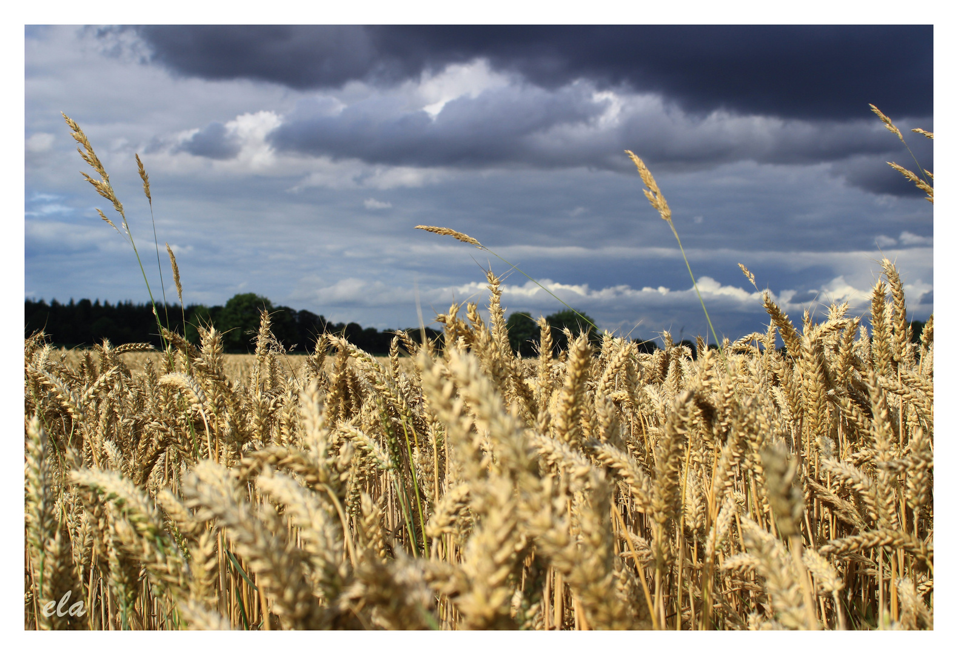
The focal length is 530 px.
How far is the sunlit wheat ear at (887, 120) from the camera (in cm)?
281.4
